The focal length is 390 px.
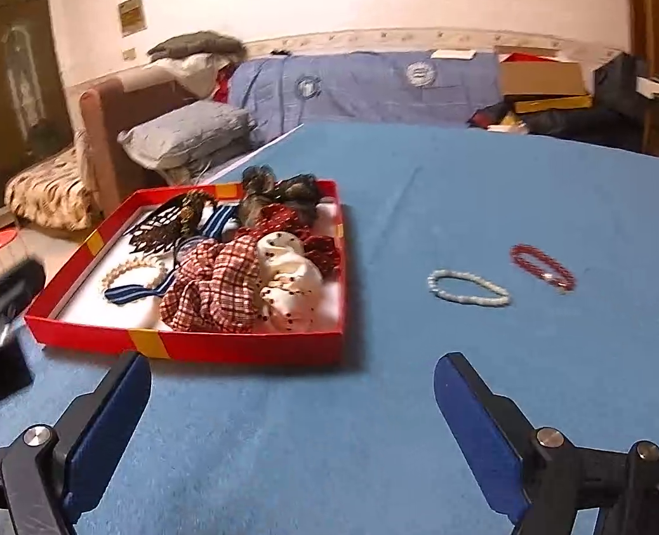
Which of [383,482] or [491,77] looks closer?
[383,482]

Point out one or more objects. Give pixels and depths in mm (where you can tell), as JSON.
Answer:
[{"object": "pearl bracelet", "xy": [130, 271]}, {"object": "desk", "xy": [299, 474], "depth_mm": 193}, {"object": "white bead bracelet", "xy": [467, 287]}, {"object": "red bead bracelet", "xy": [543, 266]}, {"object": "red tray", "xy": [197, 341], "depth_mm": 249}]

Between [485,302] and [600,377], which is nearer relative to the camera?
[600,377]

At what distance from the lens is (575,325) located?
262 millimetres

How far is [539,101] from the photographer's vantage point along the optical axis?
3.931 feet

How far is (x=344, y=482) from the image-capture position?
0.613ft

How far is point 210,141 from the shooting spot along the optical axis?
1746mm

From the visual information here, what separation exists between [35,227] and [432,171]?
10.442 ft

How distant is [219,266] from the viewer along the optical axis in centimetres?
26.7

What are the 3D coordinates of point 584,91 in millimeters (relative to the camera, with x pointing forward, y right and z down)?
(1107, 963, -622)

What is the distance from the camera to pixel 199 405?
0.233m

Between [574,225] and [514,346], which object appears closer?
[514,346]

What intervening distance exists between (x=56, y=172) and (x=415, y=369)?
112.12 inches

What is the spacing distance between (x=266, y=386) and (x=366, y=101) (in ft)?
5.620

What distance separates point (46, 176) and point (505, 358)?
2925mm

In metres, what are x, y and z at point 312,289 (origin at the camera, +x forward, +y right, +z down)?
(0.269, -0.012, 0.015)

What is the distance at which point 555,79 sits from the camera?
114.4 cm

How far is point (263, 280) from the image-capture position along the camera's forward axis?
27.4 centimetres
